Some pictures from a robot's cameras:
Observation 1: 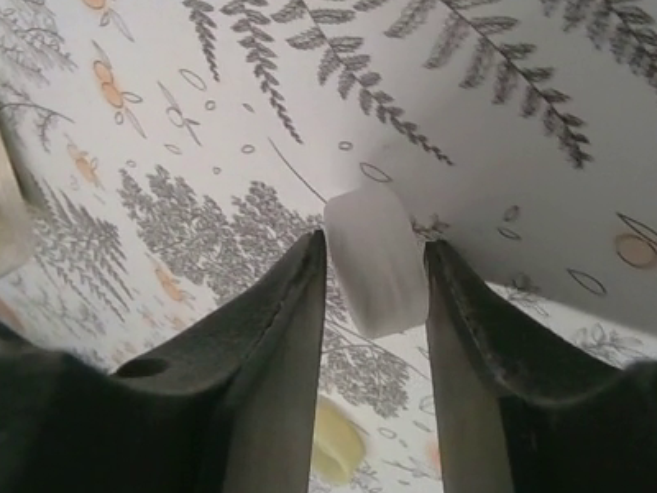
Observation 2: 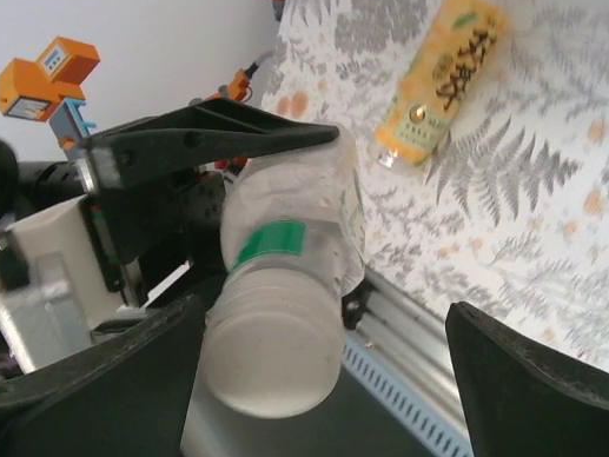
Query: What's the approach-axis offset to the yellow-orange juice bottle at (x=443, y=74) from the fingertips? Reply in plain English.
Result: It's 0.317 meters.
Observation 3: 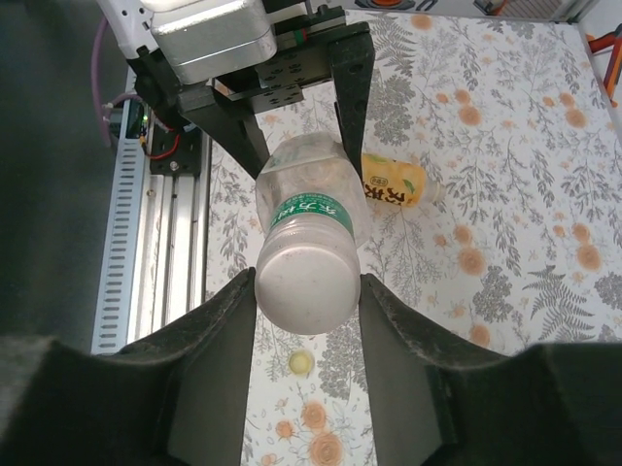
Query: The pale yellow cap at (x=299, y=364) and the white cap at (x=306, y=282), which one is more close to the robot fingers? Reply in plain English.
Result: Pretty sure it's the white cap.
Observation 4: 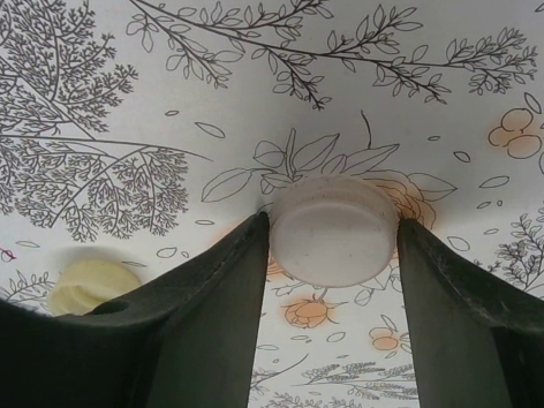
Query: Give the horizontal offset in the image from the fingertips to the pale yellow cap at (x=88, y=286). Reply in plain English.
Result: Maybe 0.091 meters left.
